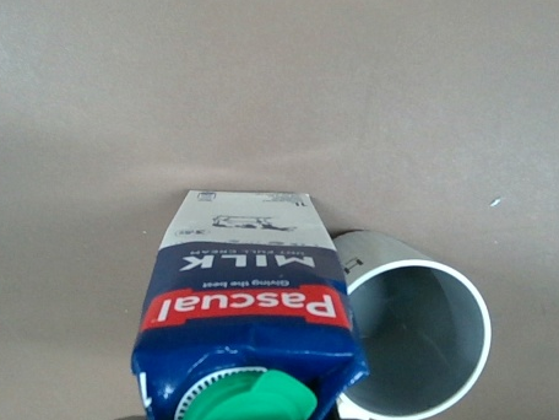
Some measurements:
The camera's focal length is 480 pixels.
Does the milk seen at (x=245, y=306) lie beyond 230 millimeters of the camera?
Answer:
No.
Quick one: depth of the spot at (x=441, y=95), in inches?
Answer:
The depth is 11.9 inches.
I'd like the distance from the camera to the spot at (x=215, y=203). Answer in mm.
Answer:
Depth: 254 millimeters.
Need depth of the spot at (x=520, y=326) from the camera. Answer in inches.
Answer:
Depth: 12.8 inches.
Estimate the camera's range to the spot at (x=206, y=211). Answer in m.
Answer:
About 0.232 meters from the camera.
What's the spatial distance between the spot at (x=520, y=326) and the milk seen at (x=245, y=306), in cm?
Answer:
27.2 centimeters or so.
